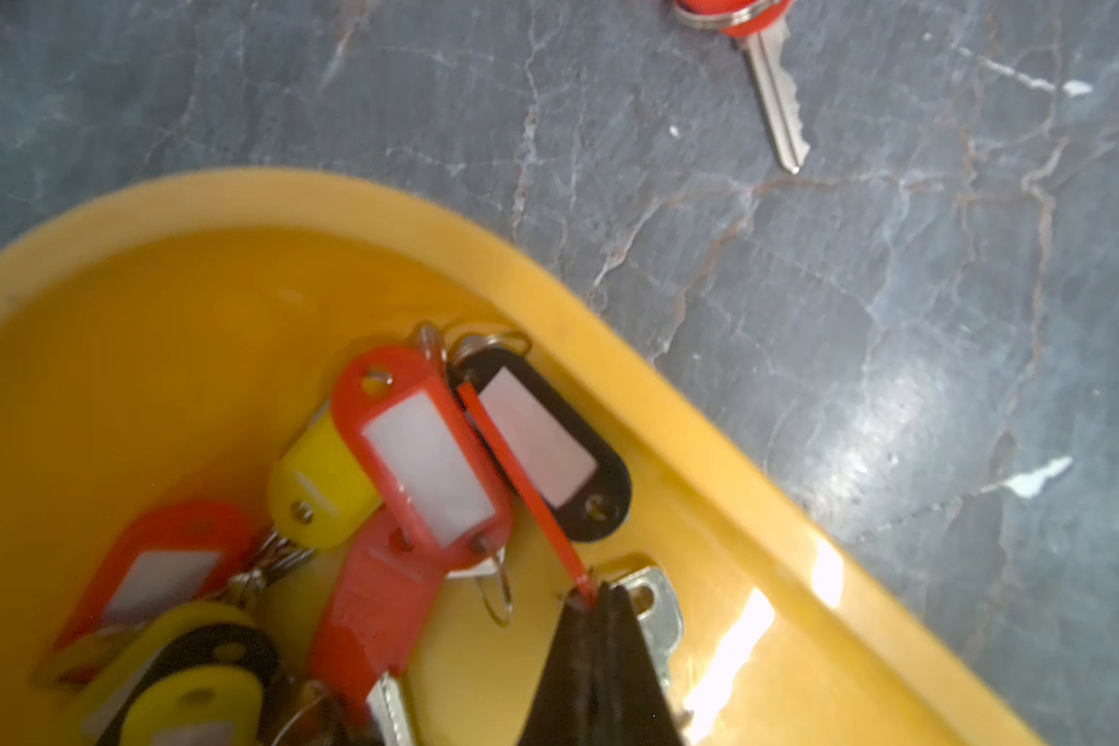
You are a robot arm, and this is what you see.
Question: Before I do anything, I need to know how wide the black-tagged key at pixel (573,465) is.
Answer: about 1.6 centimetres

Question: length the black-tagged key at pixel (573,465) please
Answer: about 4.6 centimetres

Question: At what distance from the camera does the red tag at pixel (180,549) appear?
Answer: about 9.8 centimetres

